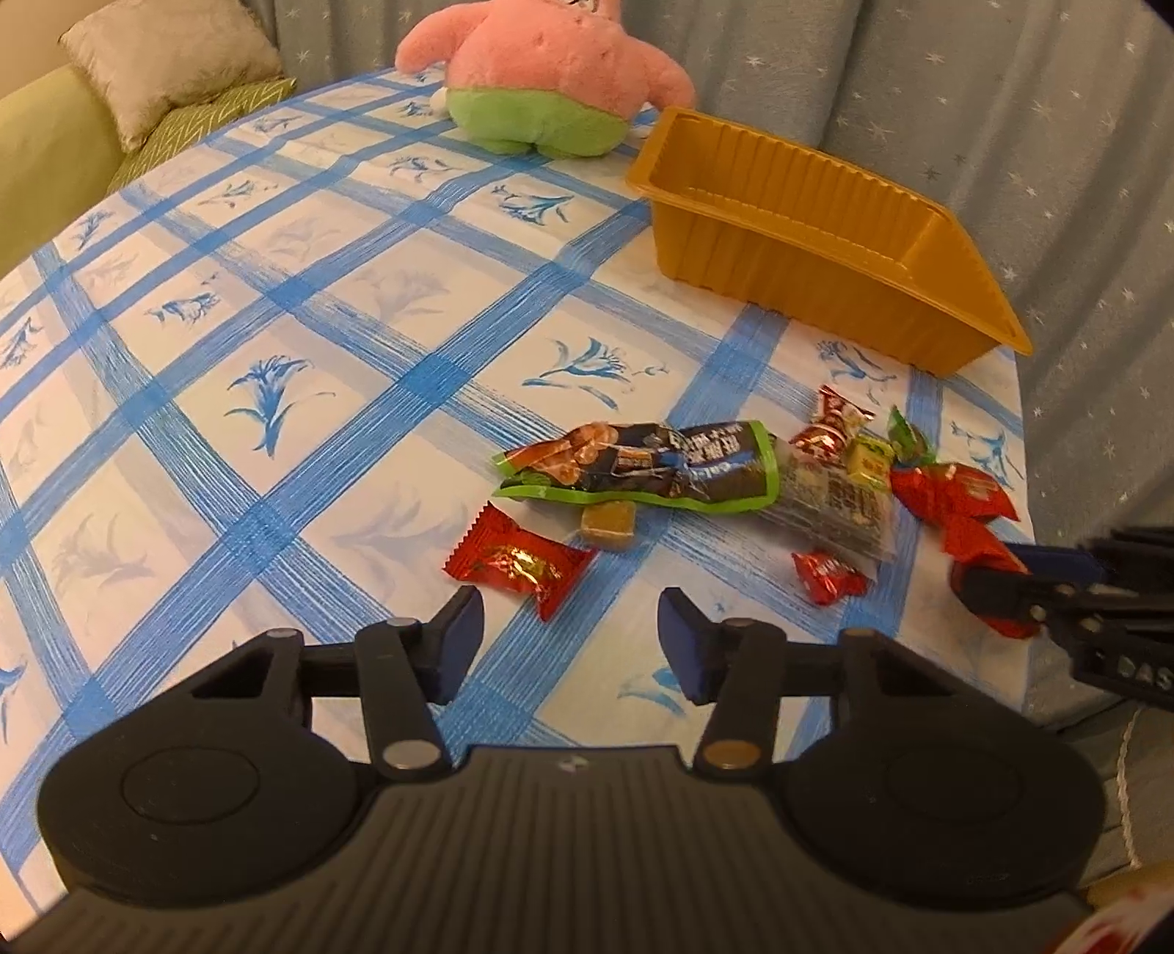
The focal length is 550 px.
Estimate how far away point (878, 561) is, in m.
0.209
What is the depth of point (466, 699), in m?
0.175
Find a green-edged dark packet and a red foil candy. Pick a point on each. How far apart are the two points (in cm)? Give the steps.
Green-edged dark packet: at (711, 468), depth ~ 21.3 cm
Red foil candy: at (503, 555), depth ~ 19.3 cm
Difference in the image plane ~ 8.5 cm
Depth difference = 21.3 - 19.3 = 2.0 cm
Distance = sqrt(difference in the image plane**2 + depth difference**2) = sqrt(8.5**2 + 2.0**2) = 8.7 cm
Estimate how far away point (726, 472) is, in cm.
21.1
